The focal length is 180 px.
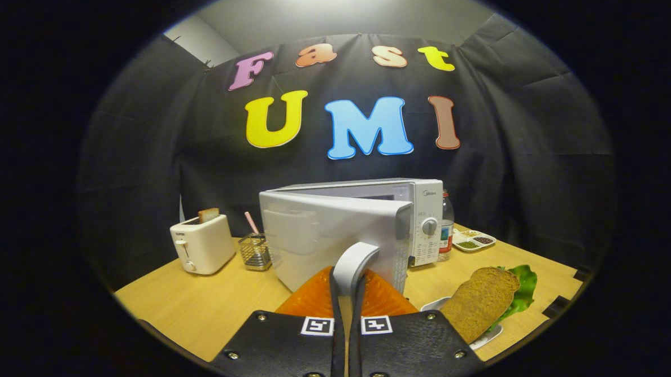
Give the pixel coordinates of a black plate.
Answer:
(274,346)

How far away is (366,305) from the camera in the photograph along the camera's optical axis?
8.2 cm

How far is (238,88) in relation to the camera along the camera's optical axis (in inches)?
29.97

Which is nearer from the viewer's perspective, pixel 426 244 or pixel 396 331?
pixel 396 331

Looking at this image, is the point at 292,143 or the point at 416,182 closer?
the point at 416,182

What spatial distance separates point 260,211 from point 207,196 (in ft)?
1.052

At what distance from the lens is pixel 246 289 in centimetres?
32.0

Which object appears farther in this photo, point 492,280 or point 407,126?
point 407,126

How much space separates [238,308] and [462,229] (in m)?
0.769

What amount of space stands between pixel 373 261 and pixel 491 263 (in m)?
0.441

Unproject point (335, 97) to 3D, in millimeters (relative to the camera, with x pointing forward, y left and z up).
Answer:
(723, 5, 460)

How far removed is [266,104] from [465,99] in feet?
3.270

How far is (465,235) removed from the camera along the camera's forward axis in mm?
506

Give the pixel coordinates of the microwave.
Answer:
(353, 228)

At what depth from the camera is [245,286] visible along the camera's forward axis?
33.5 cm

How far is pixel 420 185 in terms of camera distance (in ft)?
1.186

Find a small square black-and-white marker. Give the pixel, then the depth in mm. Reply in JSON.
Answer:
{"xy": [317, 327], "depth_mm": 56}

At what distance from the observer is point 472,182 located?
692mm

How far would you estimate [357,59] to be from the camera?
0.728 metres

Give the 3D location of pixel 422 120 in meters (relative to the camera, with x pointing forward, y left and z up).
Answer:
(0.692, -0.370, 0.345)
